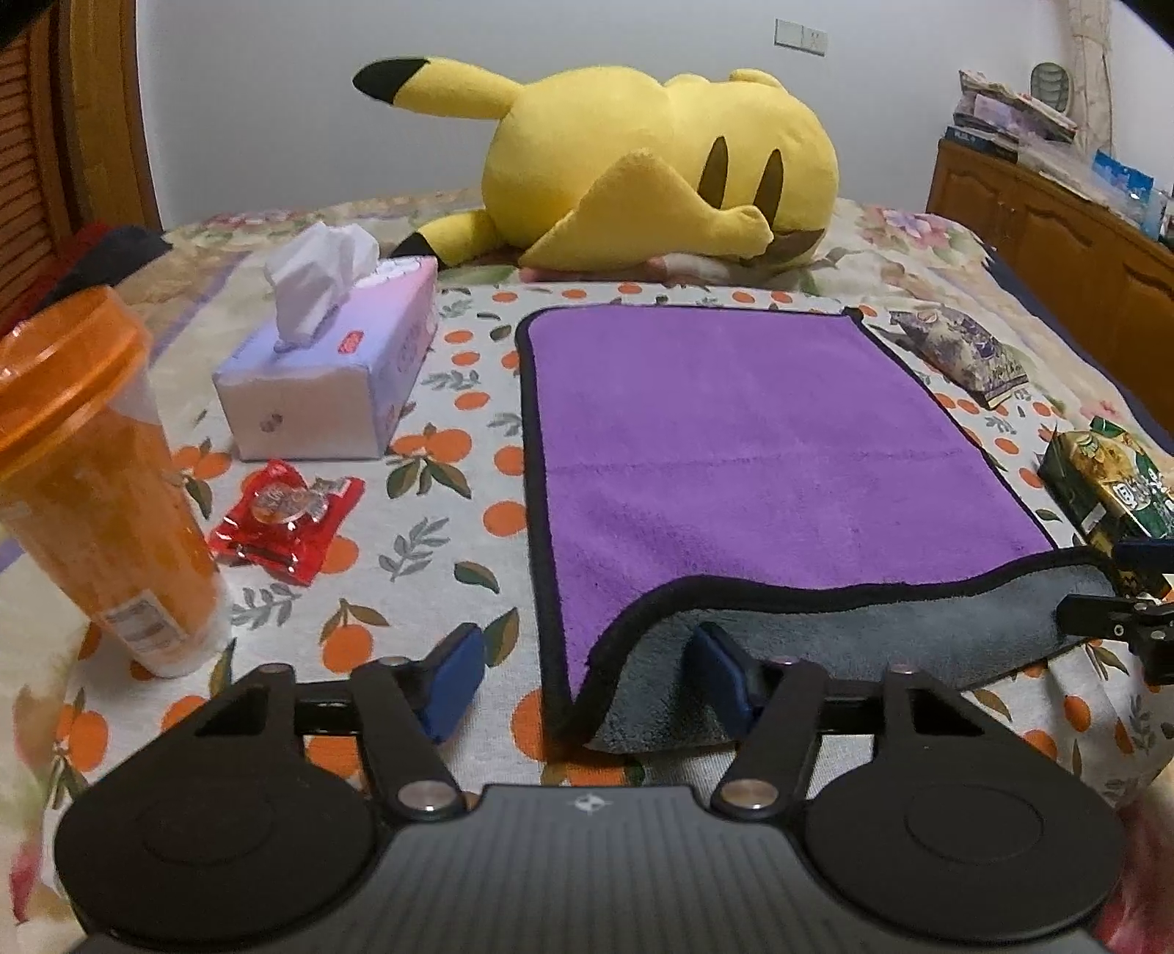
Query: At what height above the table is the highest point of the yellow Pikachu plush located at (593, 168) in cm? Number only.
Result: 19.7
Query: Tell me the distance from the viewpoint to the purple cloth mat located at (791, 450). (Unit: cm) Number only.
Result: 27.8
